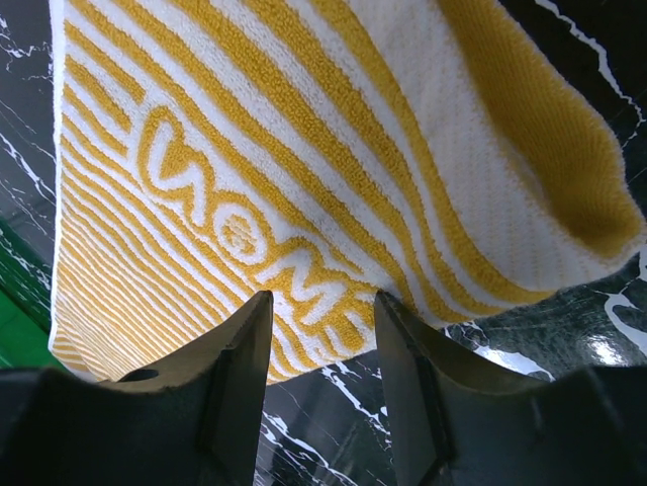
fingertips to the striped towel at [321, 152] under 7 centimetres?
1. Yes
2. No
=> 1. Yes
